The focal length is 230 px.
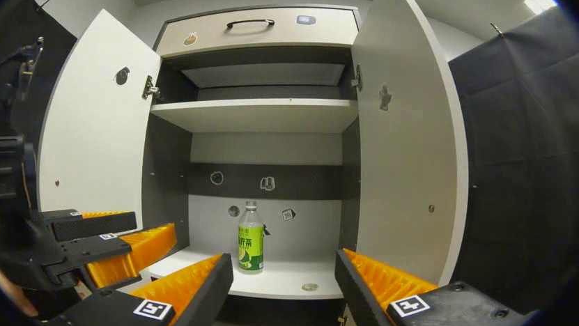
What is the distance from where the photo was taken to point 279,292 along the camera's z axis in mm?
407

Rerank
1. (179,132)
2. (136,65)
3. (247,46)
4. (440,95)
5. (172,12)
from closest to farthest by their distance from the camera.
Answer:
(440,95)
(136,65)
(247,46)
(179,132)
(172,12)

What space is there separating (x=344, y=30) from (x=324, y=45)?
7.6 centimetres

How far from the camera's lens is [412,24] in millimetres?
175

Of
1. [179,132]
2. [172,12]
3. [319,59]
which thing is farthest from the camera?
[172,12]

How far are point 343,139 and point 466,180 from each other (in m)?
0.497

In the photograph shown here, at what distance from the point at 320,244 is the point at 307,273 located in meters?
0.138

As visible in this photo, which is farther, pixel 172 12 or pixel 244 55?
pixel 172 12

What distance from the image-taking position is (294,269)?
54.2cm

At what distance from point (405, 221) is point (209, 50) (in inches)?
21.17

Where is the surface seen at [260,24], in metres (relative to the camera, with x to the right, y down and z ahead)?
(-0.065, -0.375, 0.435)

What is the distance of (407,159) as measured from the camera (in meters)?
0.233

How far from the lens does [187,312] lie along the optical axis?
70 millimetres

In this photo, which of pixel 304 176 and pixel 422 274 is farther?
pixel 304 176

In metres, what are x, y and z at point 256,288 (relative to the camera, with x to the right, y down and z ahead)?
(-0.070, 0.318, 0.422)

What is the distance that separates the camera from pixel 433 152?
18.0 centimetres

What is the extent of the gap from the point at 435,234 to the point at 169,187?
0.600m

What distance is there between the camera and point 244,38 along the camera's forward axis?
43.1 cm

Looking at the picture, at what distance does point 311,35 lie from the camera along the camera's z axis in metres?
0.428

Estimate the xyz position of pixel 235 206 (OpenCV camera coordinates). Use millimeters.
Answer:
(-165, 152, 655)

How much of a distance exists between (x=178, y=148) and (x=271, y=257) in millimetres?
463

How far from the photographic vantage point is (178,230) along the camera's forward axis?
582 millimetres

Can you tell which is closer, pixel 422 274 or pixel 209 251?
pixel 422 274
